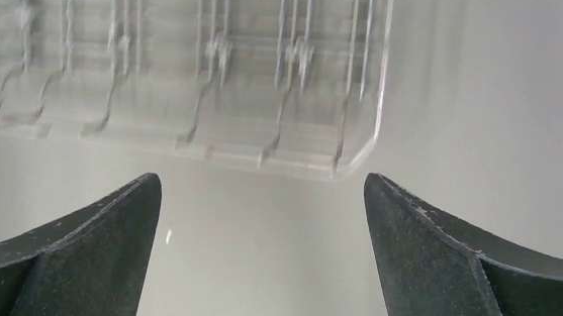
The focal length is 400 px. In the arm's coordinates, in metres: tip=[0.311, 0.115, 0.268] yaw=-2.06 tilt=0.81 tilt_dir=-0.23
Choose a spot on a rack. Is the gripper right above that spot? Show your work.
Rack: at (201, 19)
Going straight down, the gripper lands at: (332, 122)
Error right in the picture ≈ -0.136 m
Error up in the picture ≈ 0.104 m
Picture right, in the arm's axes = (cos(yaw), sin(yaw)) = (cos(-2.06), sin(-2.06)) = (-0.470, -0.883)
Picture up, in the arm's axes = (-sin(yaw), cos(yaw)) = (0.883, -0.470)
Move = error right * picture right + error up * picture up = -0.136 * (-0.470, -0.883) + 0.104 * (0.883, -0.470) = (0.156, 0.071) m
New position = tip + move = (0.311, 0.115) + (0.156, 0.071) = (0.467, 0.186) m
Length of the move = sqrt(0.156^2 + 0.071^2) = 0.171 m
Lined up (within 0.02 m)? 0.171 >= 0.02, so no
